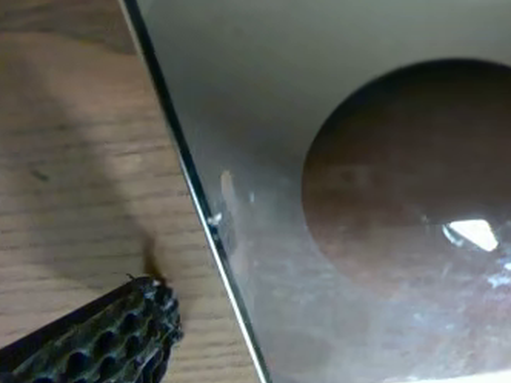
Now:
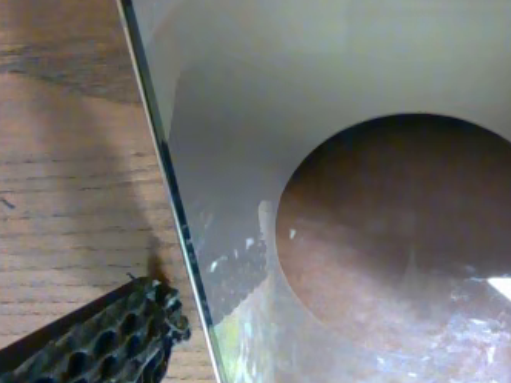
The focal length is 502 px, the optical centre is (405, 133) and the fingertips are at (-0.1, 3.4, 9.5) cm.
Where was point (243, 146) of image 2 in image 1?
[262, 111]
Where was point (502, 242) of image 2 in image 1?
out of view
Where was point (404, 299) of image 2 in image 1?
[438, 252]
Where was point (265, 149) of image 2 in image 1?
[285, 113]
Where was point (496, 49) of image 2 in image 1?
out of view
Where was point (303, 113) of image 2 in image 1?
[319, 69]
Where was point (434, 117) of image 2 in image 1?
[460, 62]
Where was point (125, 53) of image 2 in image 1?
[122, 19]
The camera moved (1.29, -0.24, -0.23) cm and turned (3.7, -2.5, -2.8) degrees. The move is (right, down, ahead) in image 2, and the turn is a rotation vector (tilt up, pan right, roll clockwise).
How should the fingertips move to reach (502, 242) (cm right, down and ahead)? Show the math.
Match in image 1: out of view, so can't triangulate
Estimated depth ~ 9.0 cm
Right of the camera = (x - centre x) * depth / focal length = (502 - 405) * 9.0 / 502 = 1.7 cm
Down from the camera = (y - centre y) * depth / focal length = (242 - 133) * 9.0 / 502 = 2.0 cm
Offset = (right, down, depth) - fingertips = (1.7, 2.0, 9.0) - (-0.1, 3.4, 9.5) = (1.8, -1.4, -0.5) cm
Between the fingers? maybe
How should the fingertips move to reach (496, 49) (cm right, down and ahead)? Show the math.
Match in image 1: out of view, so can't triangulate
Estimated depth ~ 7.7 cm
Right of the camera = (x - centre x) * depth / focal length = (496 - 405) * 7.7 / 502 = 1.4 cm
Down from the camera = (y - centre y) * depth / focal length = (49 - 133) * 7.7 / 502 = -1.3 cm
Offset = (right, down, depth) - fingertips = (1.4, -1.3, 7.7) - (-0.1, 3.4, 9.5) = (1.5, -4.7, -1.8) cm
Between the fingers? no
